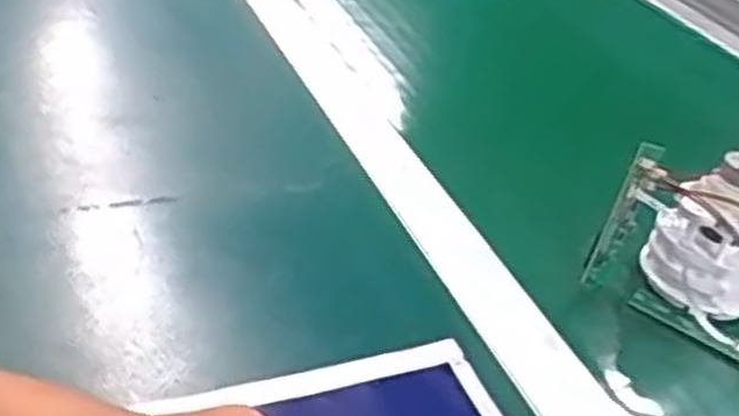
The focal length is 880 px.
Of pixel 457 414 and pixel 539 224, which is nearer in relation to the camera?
pixel 457 414

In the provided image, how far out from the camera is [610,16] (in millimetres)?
1039

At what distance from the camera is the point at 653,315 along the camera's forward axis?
18.12 inches

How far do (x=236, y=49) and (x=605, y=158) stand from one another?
0.758 meters

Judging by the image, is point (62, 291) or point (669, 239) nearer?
point (669, 239)

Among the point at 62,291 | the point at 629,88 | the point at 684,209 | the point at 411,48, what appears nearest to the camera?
the point at 684,209

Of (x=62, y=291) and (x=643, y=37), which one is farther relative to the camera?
(x=643, y=37)

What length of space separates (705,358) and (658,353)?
0.028 m

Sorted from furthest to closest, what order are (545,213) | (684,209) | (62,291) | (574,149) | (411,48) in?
(411,48)
(545,213)
(574,149)
(62,291)
(684,209)

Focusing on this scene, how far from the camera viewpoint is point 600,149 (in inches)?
52.02

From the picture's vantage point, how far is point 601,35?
1.112 m

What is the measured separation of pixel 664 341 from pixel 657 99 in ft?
2.164

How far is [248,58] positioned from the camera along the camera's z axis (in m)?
0.711

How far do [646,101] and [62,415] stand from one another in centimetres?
93.7

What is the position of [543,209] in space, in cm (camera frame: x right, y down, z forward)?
(32.8, 0.3, 164.9)

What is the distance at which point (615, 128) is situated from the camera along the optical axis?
1.232 m

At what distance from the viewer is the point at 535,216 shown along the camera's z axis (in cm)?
170.1

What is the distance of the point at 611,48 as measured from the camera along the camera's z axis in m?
1.102

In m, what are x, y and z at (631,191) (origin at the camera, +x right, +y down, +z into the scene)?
(0.137, -0.009, 0.453)

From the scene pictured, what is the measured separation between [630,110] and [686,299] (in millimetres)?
751

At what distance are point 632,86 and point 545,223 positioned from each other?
583 mm

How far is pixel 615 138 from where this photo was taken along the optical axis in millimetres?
1240

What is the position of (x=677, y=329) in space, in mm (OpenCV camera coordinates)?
(160, 63, 451)
